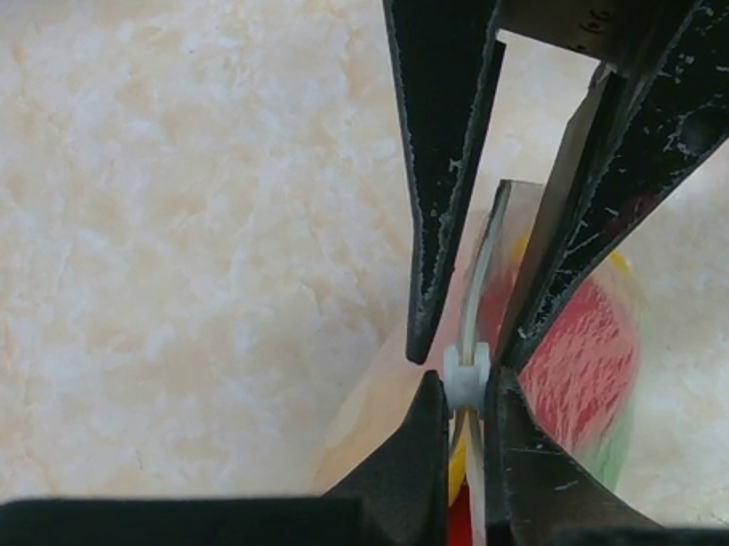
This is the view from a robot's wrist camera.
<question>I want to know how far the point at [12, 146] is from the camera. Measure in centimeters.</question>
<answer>around 53.0 cm</answer>
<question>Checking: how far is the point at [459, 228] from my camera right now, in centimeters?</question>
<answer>around 13.1 cm</answer>
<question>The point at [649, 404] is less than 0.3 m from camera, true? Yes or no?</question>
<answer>no</answer>
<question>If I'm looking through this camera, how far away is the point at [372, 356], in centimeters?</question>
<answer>around 41.9 cm</answer>
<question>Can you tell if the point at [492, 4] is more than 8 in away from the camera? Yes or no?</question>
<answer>no</answer>
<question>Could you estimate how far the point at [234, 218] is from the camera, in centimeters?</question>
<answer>around 46.7 cm</answer>
